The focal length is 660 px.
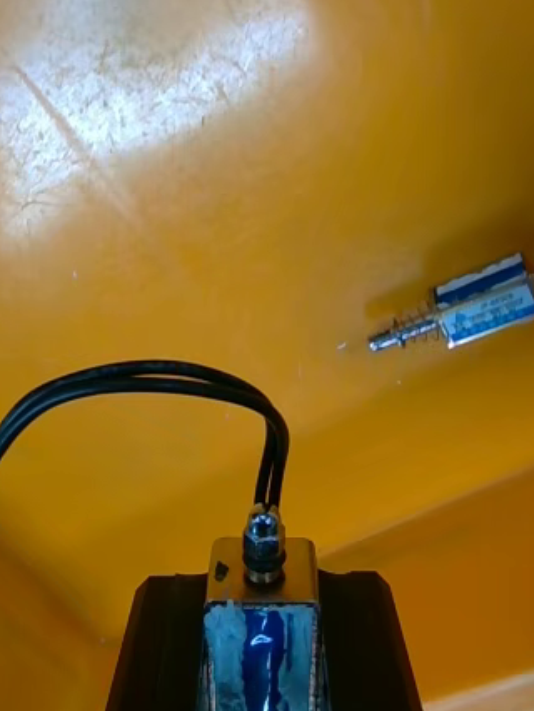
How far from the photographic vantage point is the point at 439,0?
15.8 centimetres

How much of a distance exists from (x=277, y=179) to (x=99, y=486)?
0.143m

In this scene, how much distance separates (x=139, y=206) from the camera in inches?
7.79

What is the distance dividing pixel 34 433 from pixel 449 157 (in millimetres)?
178

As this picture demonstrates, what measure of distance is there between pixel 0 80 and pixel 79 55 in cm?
2.6

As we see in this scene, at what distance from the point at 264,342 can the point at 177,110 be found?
0.079m

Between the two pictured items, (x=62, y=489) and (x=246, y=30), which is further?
(x=62, y=489)

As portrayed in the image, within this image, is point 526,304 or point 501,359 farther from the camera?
point 501,359

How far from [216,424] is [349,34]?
0.137m

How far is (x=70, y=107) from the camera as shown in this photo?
0.184 m

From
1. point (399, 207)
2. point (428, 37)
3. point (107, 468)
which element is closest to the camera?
point (428, 37)

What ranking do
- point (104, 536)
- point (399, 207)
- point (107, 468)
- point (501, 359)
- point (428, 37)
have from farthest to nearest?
1. point (104, 536)
2. point (107, 468)
3. point (501, 359)
4. point (399, 207)
5. point (428, 37)

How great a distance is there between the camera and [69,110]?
185mm

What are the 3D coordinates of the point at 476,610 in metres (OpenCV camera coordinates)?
(0.064, 0.078, 0.210)

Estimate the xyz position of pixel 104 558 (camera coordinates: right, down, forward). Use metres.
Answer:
(-0.068, 0.084, 0.283)

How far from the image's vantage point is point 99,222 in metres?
0.203

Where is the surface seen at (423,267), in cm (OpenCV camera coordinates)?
(4.7, -2.7, 19.7)

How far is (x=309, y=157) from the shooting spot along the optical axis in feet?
0.602

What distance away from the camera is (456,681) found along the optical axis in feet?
0.650

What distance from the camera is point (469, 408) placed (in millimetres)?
221

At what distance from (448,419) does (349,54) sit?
123 millimetres

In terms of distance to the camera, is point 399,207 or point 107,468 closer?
point 399,207

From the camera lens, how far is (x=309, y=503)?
252 mm
